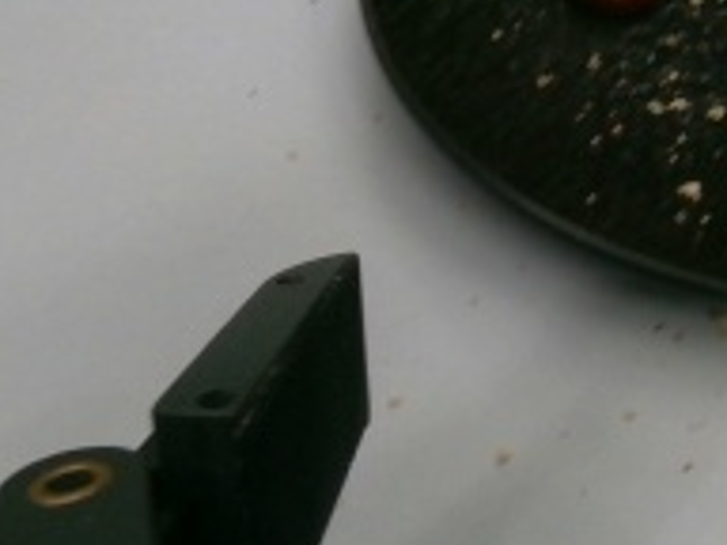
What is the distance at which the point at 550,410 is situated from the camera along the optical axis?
16.2cm

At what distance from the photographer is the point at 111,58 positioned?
0.747 ft

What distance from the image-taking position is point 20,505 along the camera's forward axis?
0.071m

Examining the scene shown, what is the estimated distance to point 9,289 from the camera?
0.190 metres

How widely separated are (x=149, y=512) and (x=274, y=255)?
0.123 metres

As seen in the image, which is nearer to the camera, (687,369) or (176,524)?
(176,524)

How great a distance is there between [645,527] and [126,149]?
14.6 centimetres

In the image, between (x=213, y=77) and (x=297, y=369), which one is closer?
(x=297, y=369)

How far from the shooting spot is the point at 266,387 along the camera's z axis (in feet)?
0.251

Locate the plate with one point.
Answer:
[543, 149]

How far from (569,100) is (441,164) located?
0.114ft

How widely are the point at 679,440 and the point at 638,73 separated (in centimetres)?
9.4

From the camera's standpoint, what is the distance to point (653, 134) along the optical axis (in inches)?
7.25

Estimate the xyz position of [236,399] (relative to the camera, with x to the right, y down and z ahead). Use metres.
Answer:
(-0.010, 0.011, 0.073)

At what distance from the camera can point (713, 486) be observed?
149 millimetres

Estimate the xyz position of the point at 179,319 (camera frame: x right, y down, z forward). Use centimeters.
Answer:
(-3.7, 1.0, 18.2)

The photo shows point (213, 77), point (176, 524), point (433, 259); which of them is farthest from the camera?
point (213, 77)

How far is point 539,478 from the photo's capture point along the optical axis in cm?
15.4
